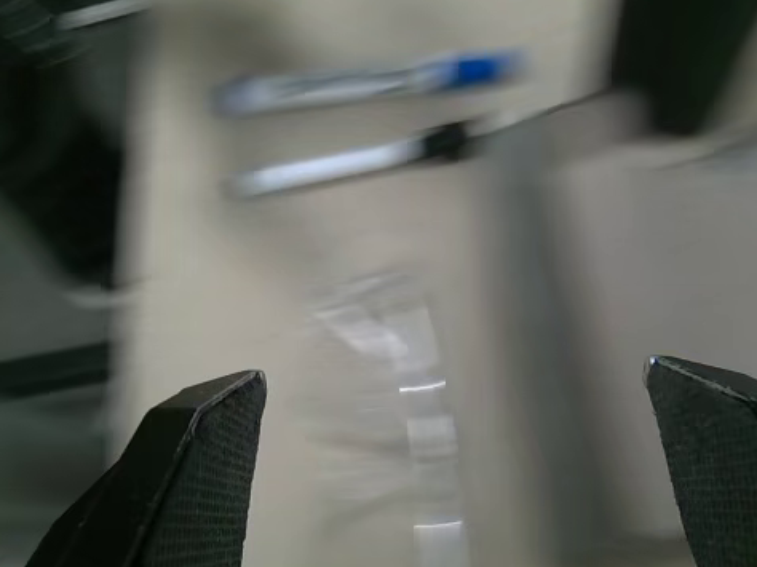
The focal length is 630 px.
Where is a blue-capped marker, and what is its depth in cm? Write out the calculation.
Position in the image: (249, 95)
Opposite edges: (218, 99), (519, 66)
Span in the image = sqrt((519 - 218)**2 + (99 - 66)**2) = 303 px
Real span ~ 13.6 cm
Distance = focal length * real span / span in the image = 630 * 13.6 / 303 = 28.3 cm
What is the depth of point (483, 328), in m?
0.219
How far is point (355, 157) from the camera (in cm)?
25.4
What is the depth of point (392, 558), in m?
0.186
